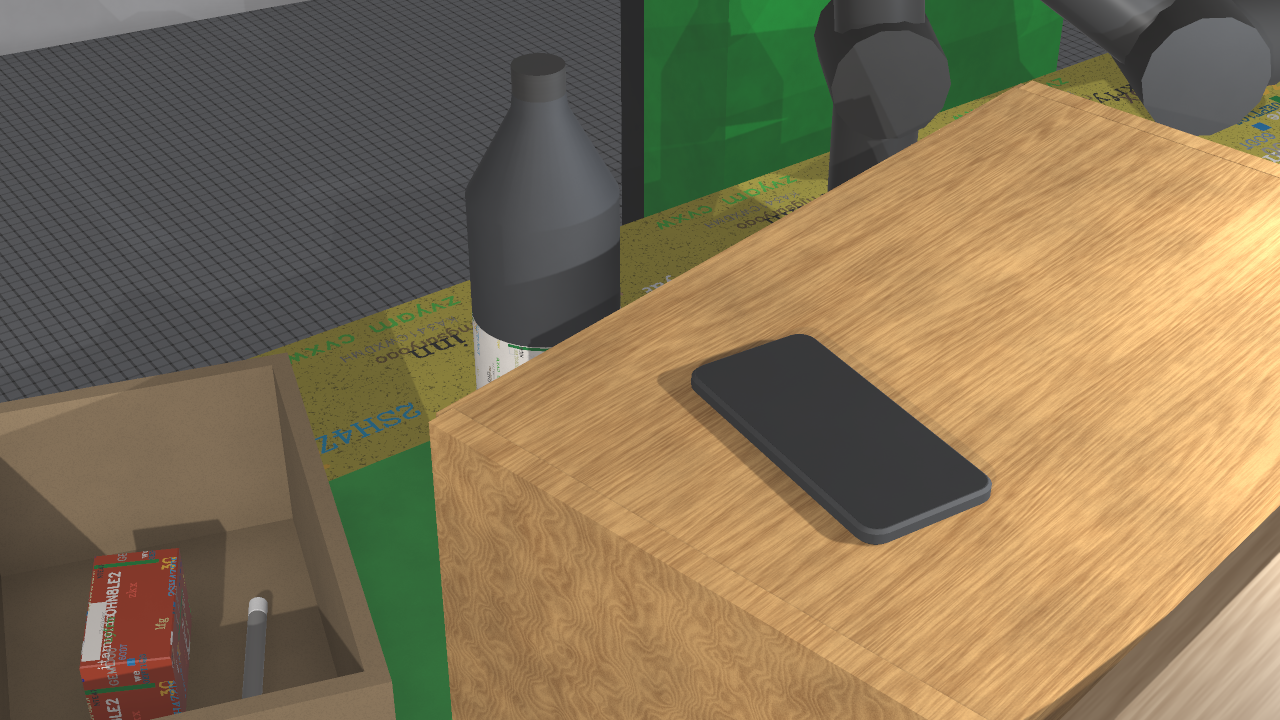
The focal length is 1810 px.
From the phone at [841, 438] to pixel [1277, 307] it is 0.258 m.
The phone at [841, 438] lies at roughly 0.789 m from the camera.
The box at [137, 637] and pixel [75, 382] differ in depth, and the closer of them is the box at [137, 637].
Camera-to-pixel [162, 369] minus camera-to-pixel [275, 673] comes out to 1.823 m.
